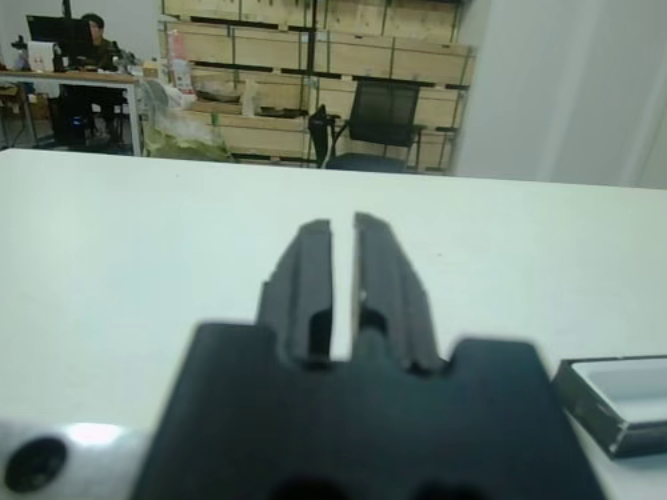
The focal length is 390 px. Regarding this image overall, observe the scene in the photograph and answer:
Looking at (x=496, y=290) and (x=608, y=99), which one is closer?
(x=496, y=290)

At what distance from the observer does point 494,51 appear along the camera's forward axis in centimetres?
268.3

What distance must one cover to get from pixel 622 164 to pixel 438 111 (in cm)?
140.9

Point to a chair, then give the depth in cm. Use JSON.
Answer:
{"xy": [383, 122], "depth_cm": 267.1}

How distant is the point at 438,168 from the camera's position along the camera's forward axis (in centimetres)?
309.5

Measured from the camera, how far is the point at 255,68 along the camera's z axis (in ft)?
9.53

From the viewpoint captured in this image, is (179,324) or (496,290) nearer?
(179,324)

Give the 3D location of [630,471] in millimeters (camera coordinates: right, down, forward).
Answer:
(138, 103, 177)

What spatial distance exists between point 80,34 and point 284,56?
1741mm

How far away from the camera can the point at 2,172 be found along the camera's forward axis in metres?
0.56

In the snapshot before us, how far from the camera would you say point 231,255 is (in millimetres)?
365

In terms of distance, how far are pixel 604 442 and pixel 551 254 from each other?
0.901 ft

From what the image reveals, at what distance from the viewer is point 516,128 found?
2848mm

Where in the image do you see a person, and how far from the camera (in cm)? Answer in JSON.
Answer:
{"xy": [91, 36], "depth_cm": 322.2}

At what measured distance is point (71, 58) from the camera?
318.7 centimetres

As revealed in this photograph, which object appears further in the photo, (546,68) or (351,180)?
(546,68)

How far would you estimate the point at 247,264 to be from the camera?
35.1 centimetres

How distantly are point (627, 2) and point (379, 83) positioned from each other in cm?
168.6

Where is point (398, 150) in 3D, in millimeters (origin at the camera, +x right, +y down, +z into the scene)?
(473, -732, 2887)
